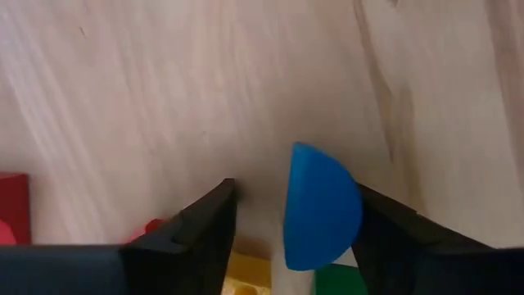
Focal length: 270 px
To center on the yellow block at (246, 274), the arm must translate left.
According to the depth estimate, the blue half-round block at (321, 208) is 8 cm from the camera.
